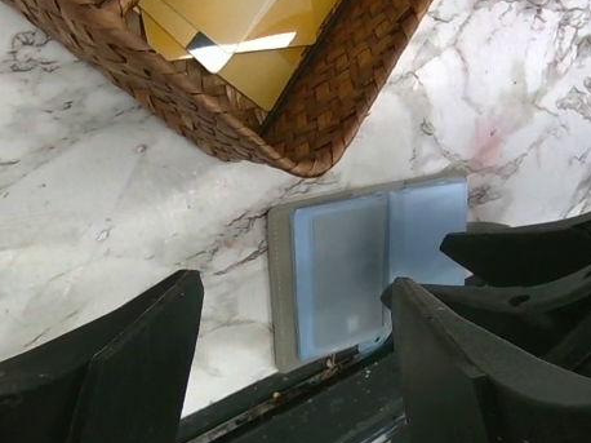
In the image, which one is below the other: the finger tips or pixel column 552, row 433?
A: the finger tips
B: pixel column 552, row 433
B
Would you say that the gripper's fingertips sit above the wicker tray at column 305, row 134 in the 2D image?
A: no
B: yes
A
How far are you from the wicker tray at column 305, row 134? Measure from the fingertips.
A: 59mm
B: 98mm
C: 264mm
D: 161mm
B
